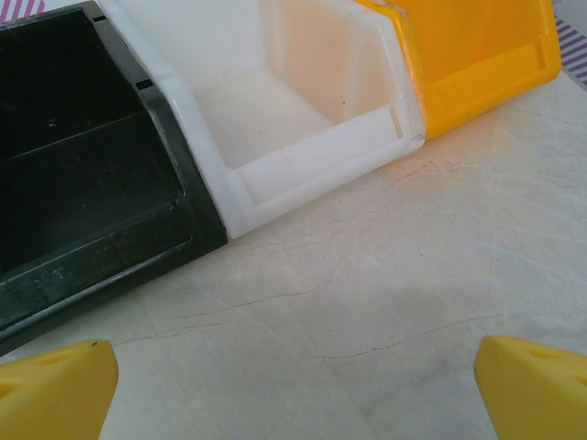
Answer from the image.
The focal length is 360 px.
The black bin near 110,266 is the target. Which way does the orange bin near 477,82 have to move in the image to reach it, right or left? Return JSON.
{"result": "left"}
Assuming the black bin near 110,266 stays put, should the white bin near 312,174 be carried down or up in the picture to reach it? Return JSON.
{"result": "down"}
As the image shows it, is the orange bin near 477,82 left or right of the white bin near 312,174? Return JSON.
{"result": "right"}
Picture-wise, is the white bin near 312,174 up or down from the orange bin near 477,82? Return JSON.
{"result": "down"}
